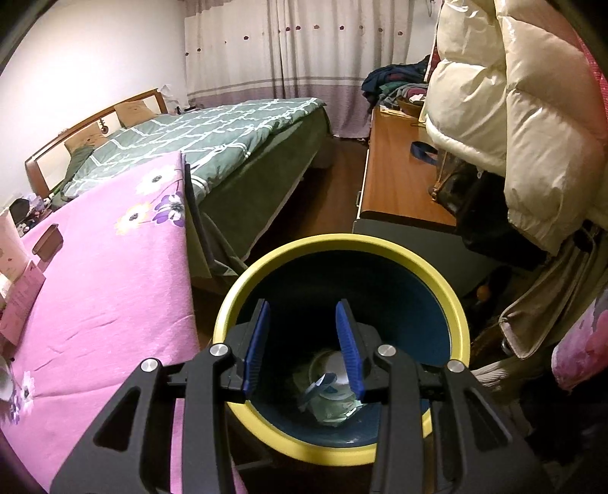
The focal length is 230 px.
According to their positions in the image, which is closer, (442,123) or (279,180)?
(442,123)

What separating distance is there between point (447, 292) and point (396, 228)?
13.36 inches

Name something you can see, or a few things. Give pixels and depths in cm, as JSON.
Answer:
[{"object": "bin", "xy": [384, 243], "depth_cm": 25.5}]

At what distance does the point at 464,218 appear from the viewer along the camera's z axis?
309 millimetres

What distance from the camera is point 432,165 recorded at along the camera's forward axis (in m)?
0.718

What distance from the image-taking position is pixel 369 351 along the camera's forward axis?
80 mm

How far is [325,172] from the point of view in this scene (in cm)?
197.9

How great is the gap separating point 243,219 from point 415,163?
671 mm

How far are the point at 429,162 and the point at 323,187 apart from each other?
3.676ft

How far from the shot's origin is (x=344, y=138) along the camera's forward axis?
8.499ft

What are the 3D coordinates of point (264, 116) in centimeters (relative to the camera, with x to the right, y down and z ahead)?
(-24.0, -84.5, 131.3)

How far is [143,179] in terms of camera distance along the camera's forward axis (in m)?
0.308

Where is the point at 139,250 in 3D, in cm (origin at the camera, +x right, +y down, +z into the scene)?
(-17.0, 0.1, 20.2)

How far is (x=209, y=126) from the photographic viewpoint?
133.5 centimetres

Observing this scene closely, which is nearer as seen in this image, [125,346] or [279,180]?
[125,346]

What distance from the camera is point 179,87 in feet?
7.901

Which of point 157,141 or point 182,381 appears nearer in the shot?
point 182,381

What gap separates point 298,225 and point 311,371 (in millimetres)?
1181
